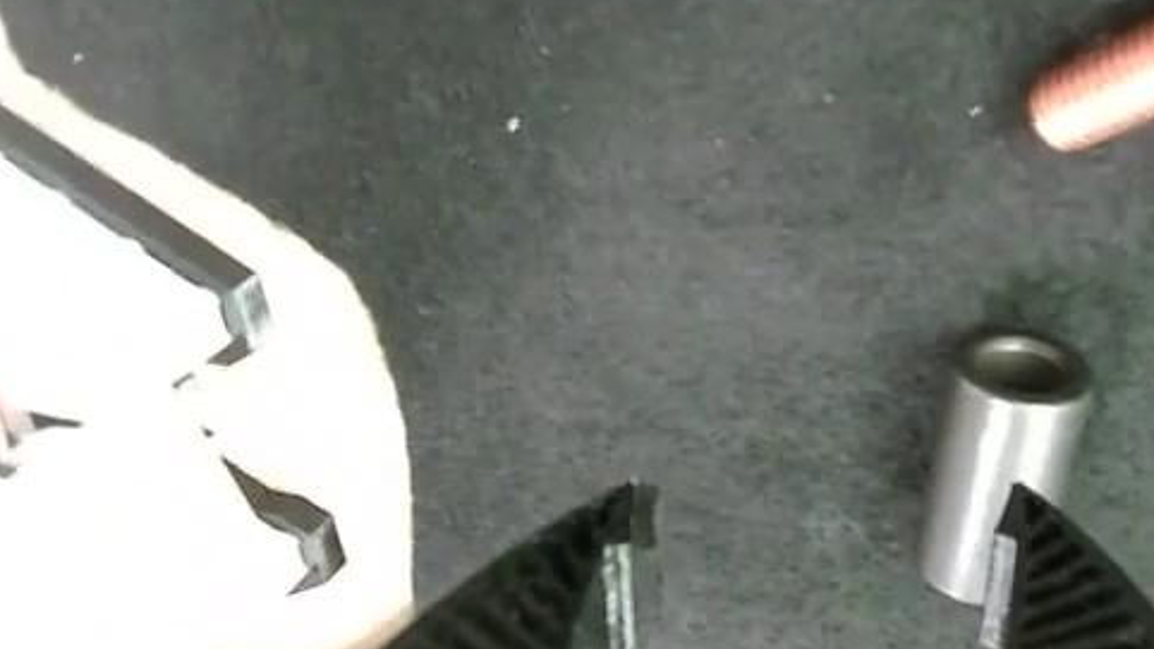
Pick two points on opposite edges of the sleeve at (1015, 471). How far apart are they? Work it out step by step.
Actual size ≈ 1.7 cm
Edge pixels: (934, 458), (1067, 480)
Size in the image = sqrt((1067 - 934)^2 + (480 - 458)^2) = 135 px
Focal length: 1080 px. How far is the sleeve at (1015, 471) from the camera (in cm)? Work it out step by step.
Depth = focal length * actual size / size in the image = 1080 * 1.7 / 135 = 13.6 cm
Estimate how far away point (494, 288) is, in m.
0.169
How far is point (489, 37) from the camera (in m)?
0.146
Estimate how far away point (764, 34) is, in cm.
13.4
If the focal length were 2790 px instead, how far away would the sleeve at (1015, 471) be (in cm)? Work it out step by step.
Depth = focal length * actual size / size in the image = 2790 * 1.7 / 135 = 35.1 cm
